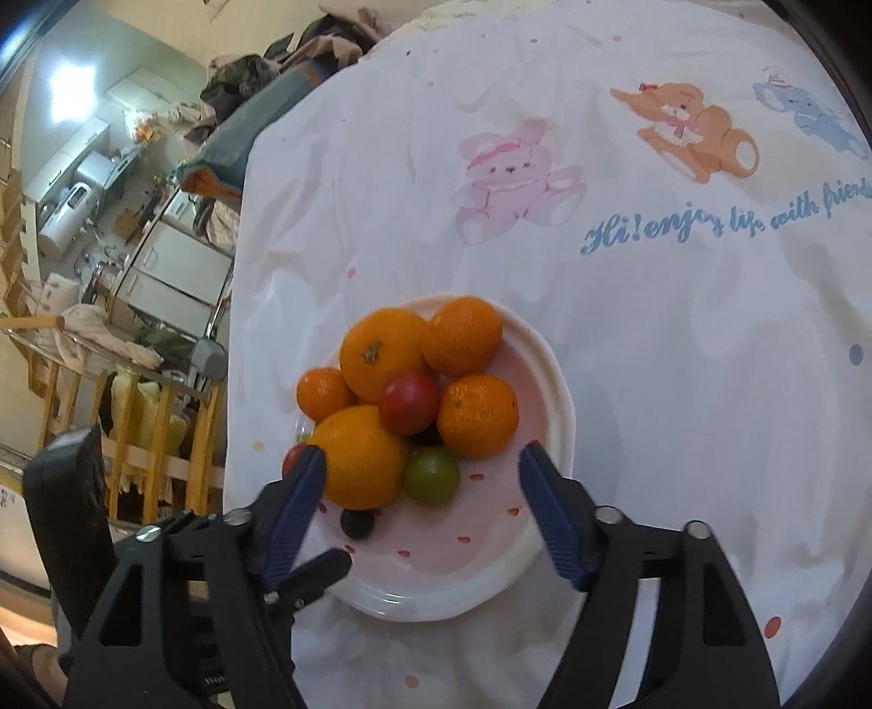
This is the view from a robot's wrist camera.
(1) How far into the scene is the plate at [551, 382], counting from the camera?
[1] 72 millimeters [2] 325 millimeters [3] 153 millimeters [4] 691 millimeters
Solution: 3
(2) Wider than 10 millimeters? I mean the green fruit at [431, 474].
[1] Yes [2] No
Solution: 1
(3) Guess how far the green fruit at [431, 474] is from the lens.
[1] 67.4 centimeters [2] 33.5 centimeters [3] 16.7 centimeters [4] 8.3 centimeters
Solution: 3
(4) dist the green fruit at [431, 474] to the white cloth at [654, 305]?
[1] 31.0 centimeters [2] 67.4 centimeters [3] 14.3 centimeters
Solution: 3
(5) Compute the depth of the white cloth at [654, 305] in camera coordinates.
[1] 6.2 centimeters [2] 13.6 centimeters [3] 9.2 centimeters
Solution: 2
